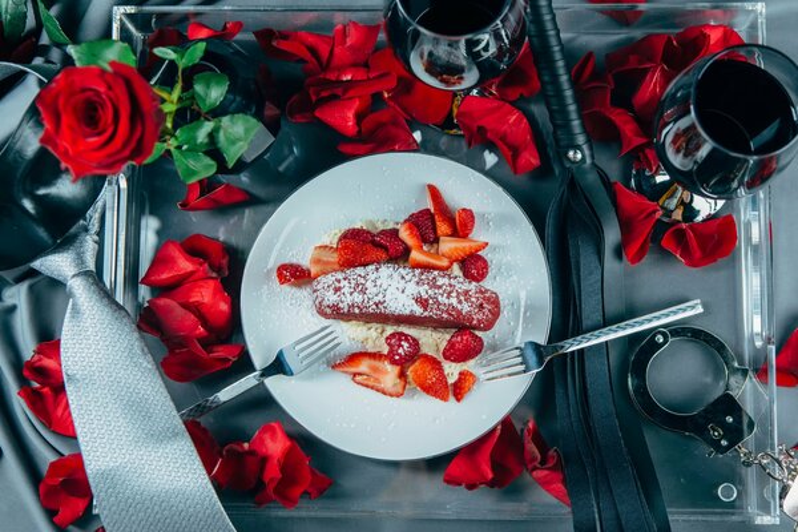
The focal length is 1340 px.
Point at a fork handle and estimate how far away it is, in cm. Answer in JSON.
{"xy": [627, 327], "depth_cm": 109.4}
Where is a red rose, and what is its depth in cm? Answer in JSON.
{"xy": [99, 119], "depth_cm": 92.1}
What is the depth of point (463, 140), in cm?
116.7
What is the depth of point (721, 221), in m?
1.13
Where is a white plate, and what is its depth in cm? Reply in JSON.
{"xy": [299, 318], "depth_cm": 114.8}
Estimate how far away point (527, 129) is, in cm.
113.6
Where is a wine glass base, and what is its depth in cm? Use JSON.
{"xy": [673, 197], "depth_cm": 113.0}
